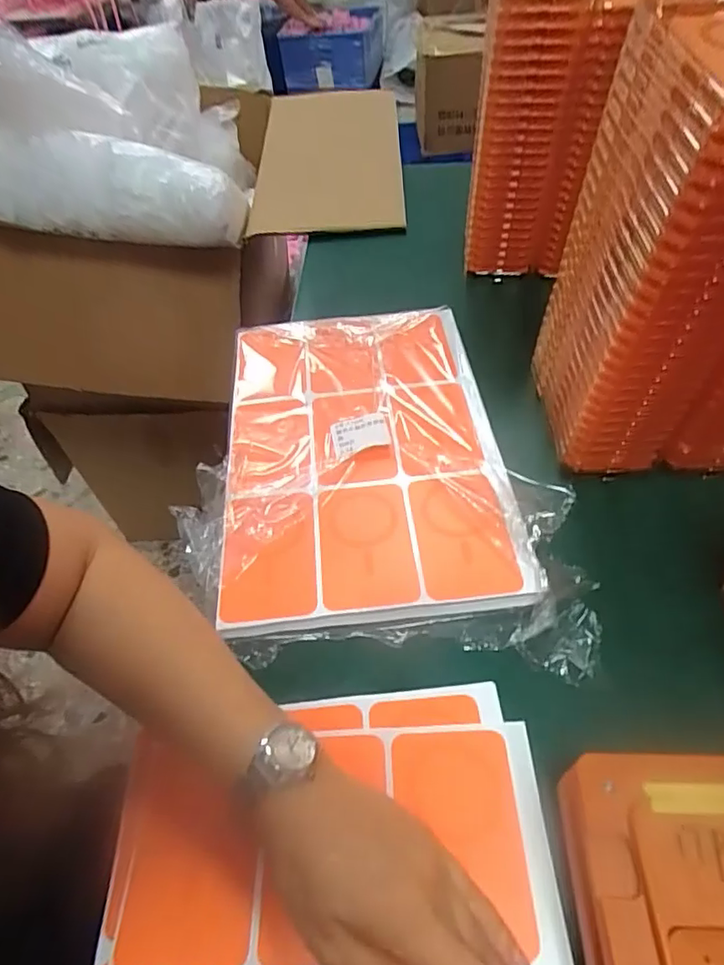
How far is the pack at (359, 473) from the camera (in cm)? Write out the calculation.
Opposite edges: (380, 314), (380, 625)
Real span ≈ 27.6 cm
Span in pixels = 625 - 314 = 311 px
Focal length ≈ 560 px
Depth = focal length · real span / span in pixels = 560 · 27.6 / 311 = 49.7 cm
